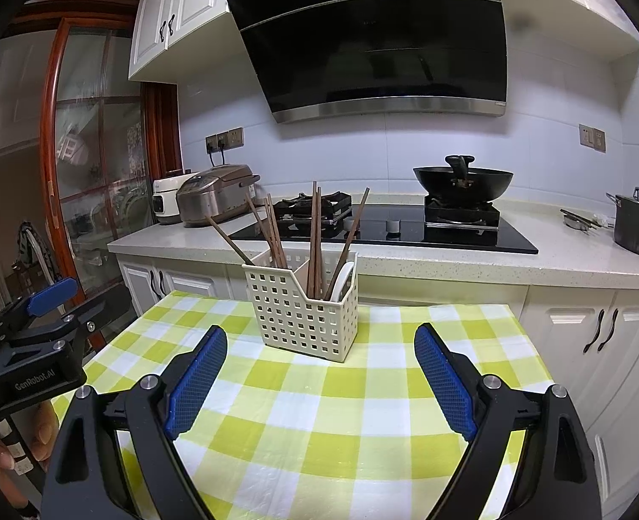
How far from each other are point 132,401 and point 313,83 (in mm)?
1008

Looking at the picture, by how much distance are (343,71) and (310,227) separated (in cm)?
57.1

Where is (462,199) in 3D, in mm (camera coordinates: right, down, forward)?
(365, -153, 585)

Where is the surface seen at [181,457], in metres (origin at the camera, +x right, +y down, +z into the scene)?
(-0.162, 0.232, 0.209)

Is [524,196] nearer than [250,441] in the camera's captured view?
No

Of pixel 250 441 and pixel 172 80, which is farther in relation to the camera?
pixel 172 80

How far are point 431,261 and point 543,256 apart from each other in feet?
0.904

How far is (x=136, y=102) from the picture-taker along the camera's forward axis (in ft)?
3.460

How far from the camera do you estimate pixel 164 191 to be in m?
1.028

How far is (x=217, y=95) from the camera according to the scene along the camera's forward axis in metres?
1.104

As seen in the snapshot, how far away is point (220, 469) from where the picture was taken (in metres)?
0.202

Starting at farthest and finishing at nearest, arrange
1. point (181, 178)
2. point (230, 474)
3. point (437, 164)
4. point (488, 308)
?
point (181, 178) > point (437, 164) > point (488, 308) > point (230, 474)

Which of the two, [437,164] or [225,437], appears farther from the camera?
[437,164]

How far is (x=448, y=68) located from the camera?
607mm

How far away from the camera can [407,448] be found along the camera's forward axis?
21.8 cm

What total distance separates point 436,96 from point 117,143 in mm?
1564

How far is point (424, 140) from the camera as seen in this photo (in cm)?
87.5

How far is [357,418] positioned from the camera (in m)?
0.270

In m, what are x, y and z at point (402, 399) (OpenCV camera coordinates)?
(0.105, 0.177, 0.287)

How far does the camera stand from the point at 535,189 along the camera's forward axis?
29.81 inches

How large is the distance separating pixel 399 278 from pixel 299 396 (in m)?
0.298

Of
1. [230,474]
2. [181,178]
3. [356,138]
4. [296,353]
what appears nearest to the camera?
[230,474]

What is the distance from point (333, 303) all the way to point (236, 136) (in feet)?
3.787
